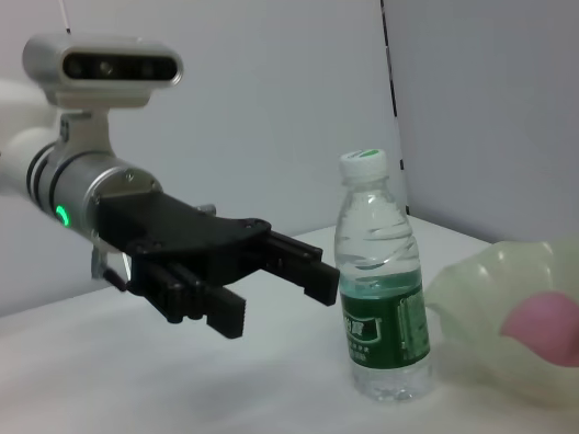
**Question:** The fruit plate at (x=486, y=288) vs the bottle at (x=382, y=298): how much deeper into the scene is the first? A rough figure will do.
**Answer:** 10 centimeters.

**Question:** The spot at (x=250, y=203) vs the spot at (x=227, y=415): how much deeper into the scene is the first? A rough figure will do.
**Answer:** 40 centimeters.

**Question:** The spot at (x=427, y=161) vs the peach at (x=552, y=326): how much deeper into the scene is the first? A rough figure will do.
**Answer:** 42 centimeters.

